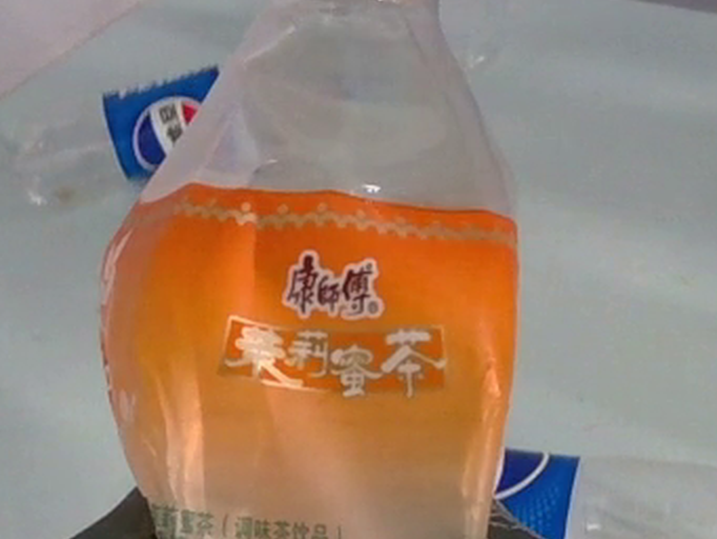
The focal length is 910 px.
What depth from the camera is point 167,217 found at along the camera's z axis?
3.97 inches

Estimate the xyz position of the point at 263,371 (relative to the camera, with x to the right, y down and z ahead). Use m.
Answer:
(-0.010, 0.011, 0.092)

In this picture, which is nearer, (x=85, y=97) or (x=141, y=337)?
(x=141, y=337)

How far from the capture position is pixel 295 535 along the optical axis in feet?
0.290

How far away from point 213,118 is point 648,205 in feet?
1.486

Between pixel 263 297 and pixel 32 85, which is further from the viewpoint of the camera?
pixel 32 85

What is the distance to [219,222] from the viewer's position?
0.098 metres

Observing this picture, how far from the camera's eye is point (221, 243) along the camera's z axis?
3.81 inches

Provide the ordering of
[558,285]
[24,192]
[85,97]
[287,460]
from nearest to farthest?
[287,460] → [558,285] → [24,192] → [85,97]

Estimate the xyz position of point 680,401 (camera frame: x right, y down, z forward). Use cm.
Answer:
(14.9, 6.1, 41.9)

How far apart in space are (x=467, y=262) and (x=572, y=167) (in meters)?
0.482

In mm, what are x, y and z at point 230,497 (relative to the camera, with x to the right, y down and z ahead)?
(-13, 23, 89)

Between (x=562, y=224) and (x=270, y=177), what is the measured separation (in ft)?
1.440

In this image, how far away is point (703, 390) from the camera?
0.422 metres

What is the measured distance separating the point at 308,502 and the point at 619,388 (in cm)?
36.5

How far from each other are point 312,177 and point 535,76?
1.868 feet

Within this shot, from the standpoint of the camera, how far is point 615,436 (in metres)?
0.408

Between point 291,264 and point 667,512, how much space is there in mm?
323

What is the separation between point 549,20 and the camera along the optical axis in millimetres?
702

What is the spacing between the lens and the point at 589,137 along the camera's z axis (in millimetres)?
582

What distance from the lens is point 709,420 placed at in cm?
40.9

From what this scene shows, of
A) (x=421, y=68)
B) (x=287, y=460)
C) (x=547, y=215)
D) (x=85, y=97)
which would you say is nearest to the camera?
(x=287, y=460)

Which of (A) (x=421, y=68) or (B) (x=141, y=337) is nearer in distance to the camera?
(B) (x=141, y=337)
